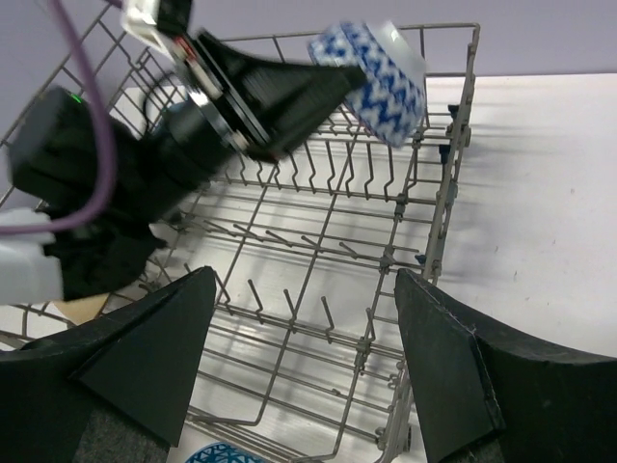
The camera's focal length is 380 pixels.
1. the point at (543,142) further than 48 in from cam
No
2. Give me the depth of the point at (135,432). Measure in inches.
Approximately 3.4 in
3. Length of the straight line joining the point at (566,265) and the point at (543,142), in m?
Approximately 0.178 m
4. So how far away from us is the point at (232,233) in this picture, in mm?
Approximately 533 mm
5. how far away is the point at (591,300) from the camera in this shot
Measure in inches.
Approximately 15.5 in
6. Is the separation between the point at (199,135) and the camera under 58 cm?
Yes
